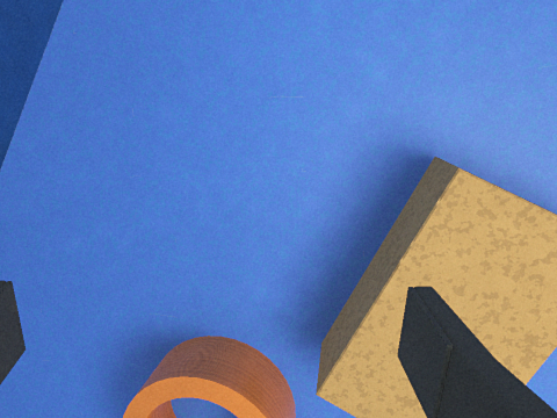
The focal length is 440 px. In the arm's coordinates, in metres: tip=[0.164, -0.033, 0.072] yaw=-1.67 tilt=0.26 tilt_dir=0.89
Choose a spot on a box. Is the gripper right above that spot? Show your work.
Box: pixel (478, 272)
Spot straight below the gripper: (282, 209)
Error right in the picture ≈ 0.095 m
Error up in the picture ≈ -0.012 m
Picture right, in the arm's axes = (cos(yaw), sin(yaw)) = (cos(-1.67), sin(-1.67)) = (-0.099, -0.995)
Picture up, in the arm's axes = (-sin(yaw), cos(yaw)) = (0.995, -0.099)
Move = error right * picture right + error up * picture up = 0.095 * (-0.099, -0.995) + (-0.012) * (0.995, -0.099) = (-0.021, -0.093) m
New position = tip + move = (0.164, -0.033) + (-0.021, -0.093) = (0.143, -0.126) m
Distance to move = sqrt((-0.021)^2 + (-0.093)^2) = 0.095 m
Lined up (within 0.02 m)? 0.095 >= 0.02, so no
